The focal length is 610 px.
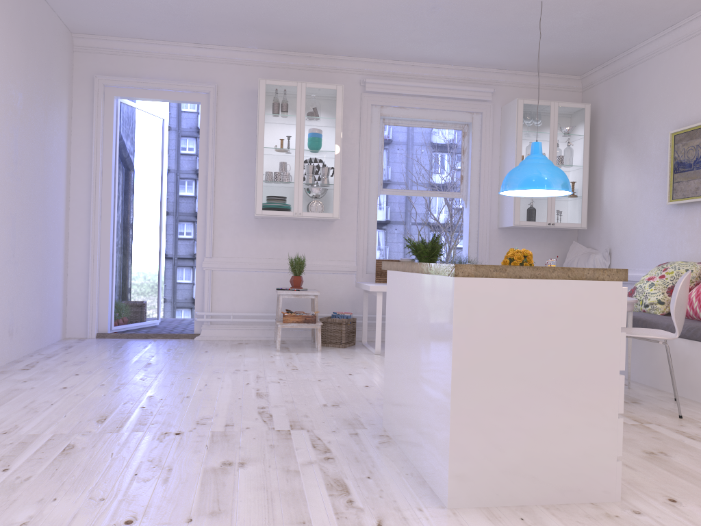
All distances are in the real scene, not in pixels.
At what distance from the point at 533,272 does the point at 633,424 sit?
5.47 ft

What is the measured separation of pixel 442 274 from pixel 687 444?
1.70 meters

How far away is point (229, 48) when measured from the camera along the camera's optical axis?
6061 mm

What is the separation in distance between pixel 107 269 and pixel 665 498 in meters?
5.24

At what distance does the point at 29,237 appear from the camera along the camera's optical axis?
15.9 ft

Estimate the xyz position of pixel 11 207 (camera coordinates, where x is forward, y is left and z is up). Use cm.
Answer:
(447, 250, 41)

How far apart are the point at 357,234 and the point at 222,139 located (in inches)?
65.8

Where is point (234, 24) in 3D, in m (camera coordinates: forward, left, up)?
(5.49, 1.05, 2.15)

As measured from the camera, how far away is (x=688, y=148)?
4999 mm

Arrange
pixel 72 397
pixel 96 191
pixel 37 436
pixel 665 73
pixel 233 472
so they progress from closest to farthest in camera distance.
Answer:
pixel 233 472
pixel 37 436
pixel 72 397
pixel 665 73
pixel 96 191

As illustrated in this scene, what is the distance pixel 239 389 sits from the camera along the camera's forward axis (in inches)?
152

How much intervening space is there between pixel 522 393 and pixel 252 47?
4982mm

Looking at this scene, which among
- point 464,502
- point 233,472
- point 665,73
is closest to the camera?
point 464,502

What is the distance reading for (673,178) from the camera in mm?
5157

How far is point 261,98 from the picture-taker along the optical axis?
5791 mm

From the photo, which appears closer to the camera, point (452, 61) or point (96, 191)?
point (96, 191)

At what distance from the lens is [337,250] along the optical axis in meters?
6.33

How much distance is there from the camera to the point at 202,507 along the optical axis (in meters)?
2.04

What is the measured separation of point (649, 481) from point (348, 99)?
15.9 feet

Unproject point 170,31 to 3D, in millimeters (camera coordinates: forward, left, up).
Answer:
(5684, 1682, 2169)

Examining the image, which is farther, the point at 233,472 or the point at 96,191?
the point at 96,191

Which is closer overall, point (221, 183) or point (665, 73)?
point (665, 73)

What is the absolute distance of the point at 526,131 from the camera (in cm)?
624
